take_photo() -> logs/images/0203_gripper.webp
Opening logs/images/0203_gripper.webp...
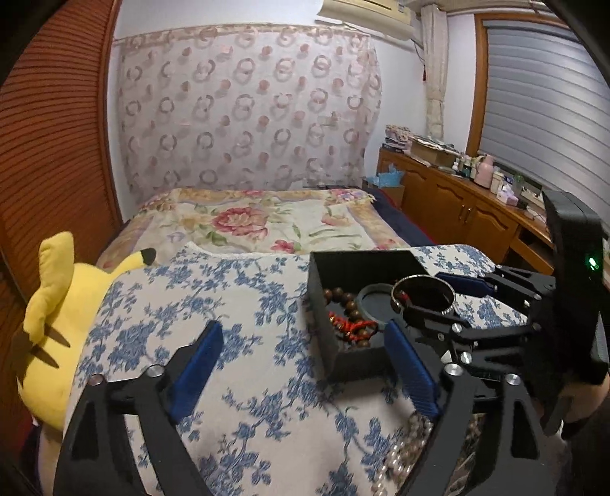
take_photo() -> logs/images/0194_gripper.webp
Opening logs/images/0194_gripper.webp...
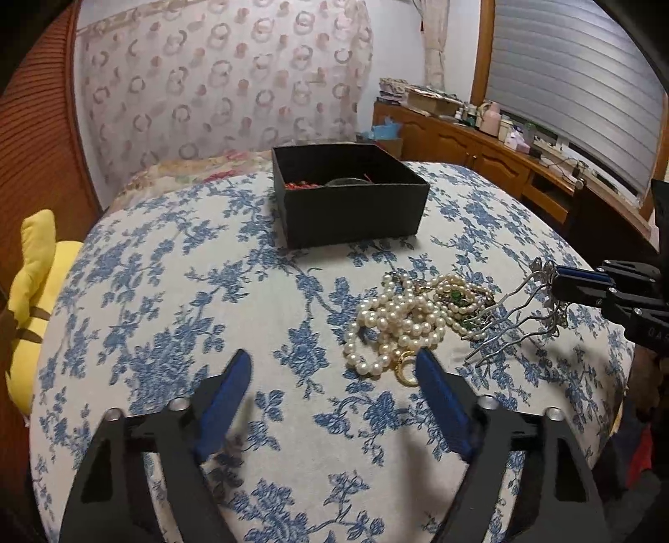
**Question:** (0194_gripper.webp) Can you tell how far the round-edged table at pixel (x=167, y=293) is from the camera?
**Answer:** 0.17 m

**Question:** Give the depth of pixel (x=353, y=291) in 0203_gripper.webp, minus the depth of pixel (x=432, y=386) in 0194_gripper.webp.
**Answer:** 0.19 m

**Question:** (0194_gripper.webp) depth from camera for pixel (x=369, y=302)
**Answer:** 0.17 m

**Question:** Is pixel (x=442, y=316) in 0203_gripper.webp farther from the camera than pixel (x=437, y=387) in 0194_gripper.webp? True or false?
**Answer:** True

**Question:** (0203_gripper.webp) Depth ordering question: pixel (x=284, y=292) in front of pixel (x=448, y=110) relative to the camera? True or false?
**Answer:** True

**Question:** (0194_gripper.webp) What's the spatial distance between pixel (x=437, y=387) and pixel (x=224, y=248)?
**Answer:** 0.20 m

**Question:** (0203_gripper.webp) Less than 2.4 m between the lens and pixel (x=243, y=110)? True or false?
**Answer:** True

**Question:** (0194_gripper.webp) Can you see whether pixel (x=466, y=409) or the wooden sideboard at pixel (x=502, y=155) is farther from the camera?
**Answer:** The wooden sideboard at pixel (x=502, y=155)

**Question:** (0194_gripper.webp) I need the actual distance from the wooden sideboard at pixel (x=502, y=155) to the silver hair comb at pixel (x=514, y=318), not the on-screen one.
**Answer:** 1.37 m

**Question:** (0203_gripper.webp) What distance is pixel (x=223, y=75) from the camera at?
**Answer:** 1.35 m

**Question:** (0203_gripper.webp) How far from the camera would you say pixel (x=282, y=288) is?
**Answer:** 0.29 m

